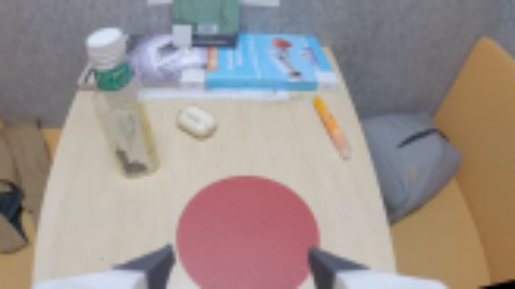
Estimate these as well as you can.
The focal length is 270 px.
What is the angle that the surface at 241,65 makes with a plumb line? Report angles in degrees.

89

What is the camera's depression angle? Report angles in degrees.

49

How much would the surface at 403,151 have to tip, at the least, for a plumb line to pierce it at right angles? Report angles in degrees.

12

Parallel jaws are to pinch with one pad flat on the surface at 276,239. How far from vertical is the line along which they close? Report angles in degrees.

0

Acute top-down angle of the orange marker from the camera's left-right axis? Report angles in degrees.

75

